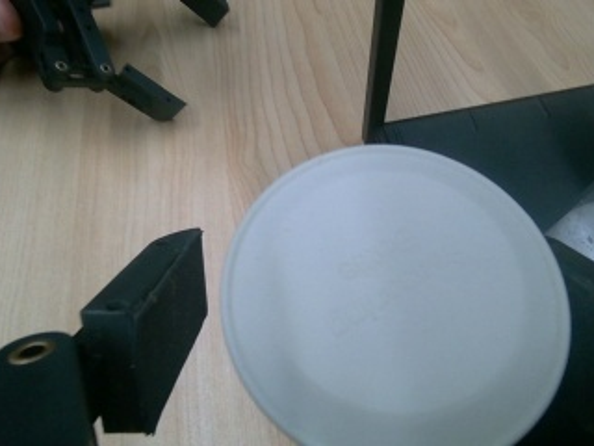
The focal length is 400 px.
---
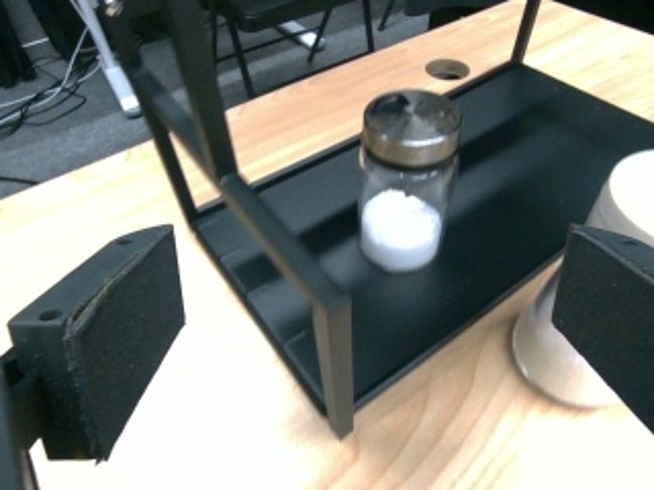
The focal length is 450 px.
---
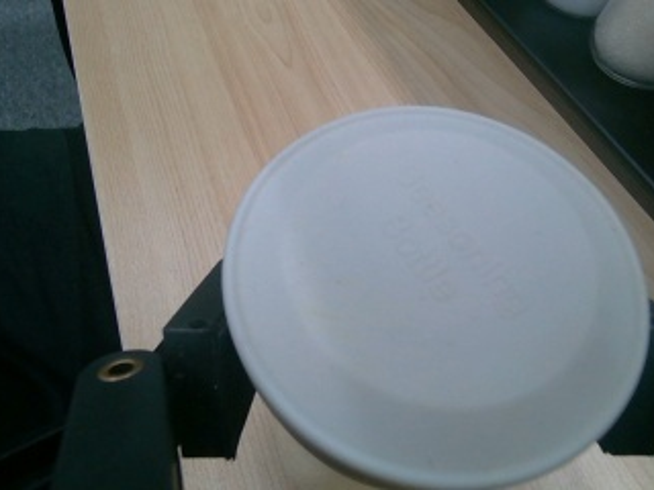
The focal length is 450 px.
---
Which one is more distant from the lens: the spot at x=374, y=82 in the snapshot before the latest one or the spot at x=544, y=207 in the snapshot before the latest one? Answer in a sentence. Of the spot at x=374, y=82 in the snapshot before the latest one and the spot at x=544, y=207 in the snapshot before the latest one, the one farther from the camera is the spot at x=374, y=82 in the snapshot before the latest one.
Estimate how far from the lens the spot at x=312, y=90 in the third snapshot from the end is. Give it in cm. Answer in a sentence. The spot at x=312, y=90 in the third snapshot from the end has a depth from the camera of 29.3 cm.
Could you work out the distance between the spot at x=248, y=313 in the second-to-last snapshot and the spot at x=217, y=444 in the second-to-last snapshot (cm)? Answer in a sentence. Between the spot at x=248, y=313 in the second-to-last snapshot and the spot at x=217, y=444 in the second-to-last snapshot, the distance is 8.1 cm.
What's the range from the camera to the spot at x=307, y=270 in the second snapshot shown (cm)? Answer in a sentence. The spot at x=307, y=270 in the second snapshot shown is at a depth of 14.7 cm.
